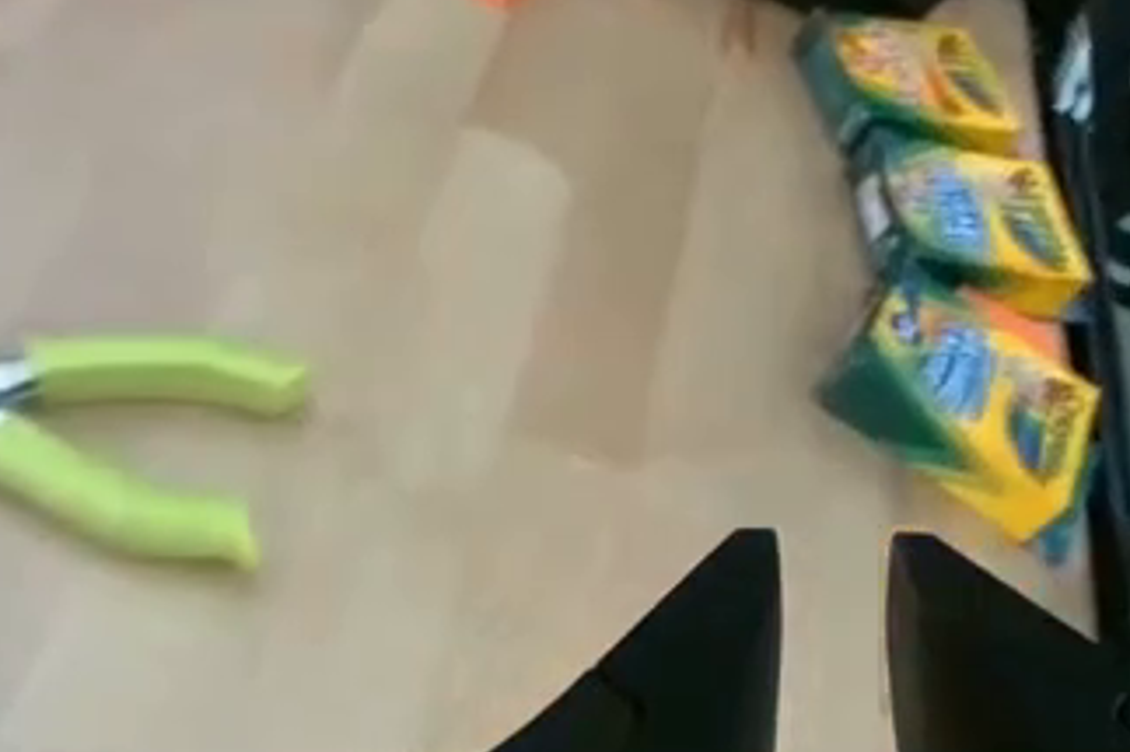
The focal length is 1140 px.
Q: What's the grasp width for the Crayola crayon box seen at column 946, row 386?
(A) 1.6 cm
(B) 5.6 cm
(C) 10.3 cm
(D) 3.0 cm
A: (C)
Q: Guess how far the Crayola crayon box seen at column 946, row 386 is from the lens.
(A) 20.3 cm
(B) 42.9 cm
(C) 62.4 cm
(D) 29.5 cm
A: (B)
